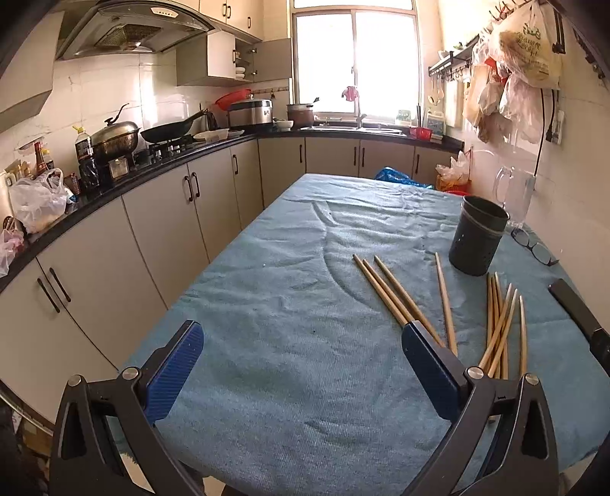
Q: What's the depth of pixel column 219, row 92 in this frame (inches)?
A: 65.3 inches
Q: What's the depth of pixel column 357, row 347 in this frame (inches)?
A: 8.2 inches
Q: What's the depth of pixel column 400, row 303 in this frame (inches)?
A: 9.7 inches
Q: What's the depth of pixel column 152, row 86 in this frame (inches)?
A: 39.2 inches
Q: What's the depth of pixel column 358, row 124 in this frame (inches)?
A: 63.7 inches
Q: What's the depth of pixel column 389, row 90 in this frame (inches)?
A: 61.6 inches
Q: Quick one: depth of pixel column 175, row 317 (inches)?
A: 9.1 inches
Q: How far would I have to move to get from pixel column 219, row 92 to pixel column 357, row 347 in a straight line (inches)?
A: 89.9 inches
